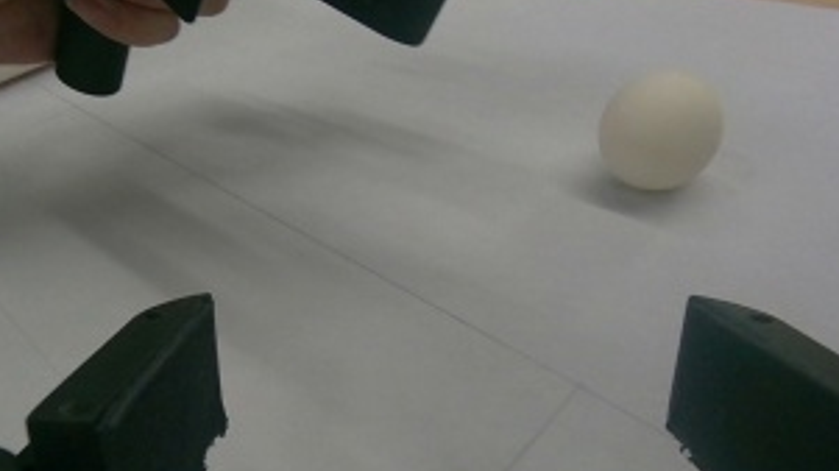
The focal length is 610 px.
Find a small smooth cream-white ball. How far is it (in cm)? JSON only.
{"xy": [662, 112], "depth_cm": 19.3}
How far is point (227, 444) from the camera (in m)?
0.159
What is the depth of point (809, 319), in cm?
16.9
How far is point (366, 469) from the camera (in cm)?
14.9
